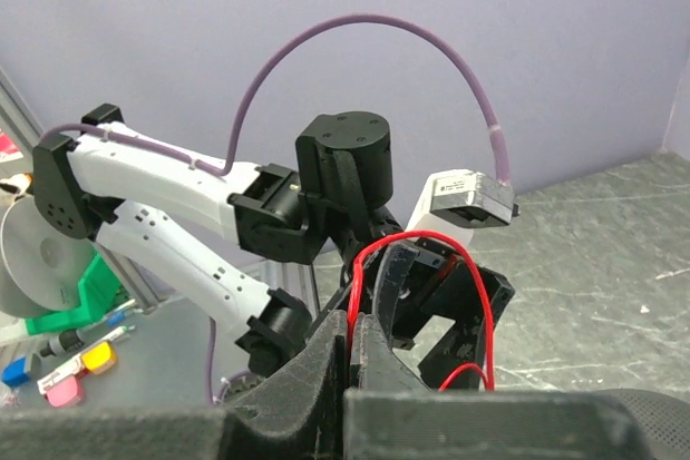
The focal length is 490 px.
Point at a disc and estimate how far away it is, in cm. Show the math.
Position in the image: (46, 258)
Edge pixels: (3, 225), (77, 284)
Apparent size = √((77 - 3)² + (284 - 225)²) = 95 px
Actual size ≈ 14.6 cm
Distance = focal length × actual size / apparent size = 490 × 14.6 / 95 = 75.3 cm
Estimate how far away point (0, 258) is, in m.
0.748
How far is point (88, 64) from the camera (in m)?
0.632
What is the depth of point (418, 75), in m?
0.742
